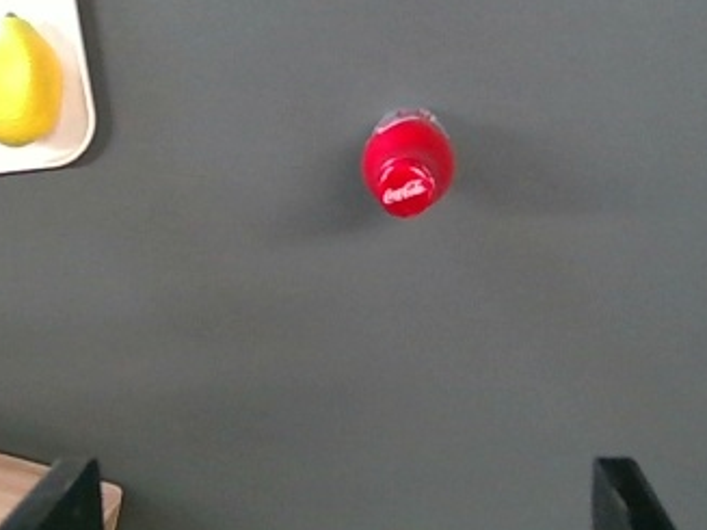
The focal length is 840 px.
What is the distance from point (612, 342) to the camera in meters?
0.59

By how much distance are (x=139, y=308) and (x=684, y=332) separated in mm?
387

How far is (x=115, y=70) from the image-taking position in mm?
566

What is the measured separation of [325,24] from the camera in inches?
21.58

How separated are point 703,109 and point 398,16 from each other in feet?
0.70

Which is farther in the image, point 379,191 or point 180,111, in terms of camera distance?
point 180,111

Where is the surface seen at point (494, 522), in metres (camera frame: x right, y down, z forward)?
(0.105, 0.190, 0.633)

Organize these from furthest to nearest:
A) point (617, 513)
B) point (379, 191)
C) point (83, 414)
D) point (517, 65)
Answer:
point (83, 414)
point (517, 65)
point (379, 191)
point (617, 513)

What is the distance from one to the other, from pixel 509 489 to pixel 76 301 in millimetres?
343

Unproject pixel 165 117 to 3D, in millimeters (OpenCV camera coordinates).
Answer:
(-129, -102, 572)

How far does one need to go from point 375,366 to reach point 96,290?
207mm

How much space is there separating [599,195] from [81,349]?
386mm

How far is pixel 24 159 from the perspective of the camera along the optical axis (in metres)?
0.59

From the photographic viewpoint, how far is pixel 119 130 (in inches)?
22.71

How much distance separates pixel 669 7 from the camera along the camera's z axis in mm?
526

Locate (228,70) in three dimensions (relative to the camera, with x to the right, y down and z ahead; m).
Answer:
(-0.085, -0.133, 0.561)

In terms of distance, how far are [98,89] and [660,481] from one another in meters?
0.49

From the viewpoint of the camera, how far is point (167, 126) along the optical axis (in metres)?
0.57

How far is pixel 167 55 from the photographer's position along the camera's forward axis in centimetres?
56.1

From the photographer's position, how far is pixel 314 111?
1.850 ft

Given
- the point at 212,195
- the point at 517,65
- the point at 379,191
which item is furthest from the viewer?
the point at 212,195

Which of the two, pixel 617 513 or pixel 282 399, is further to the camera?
pixel 282 399
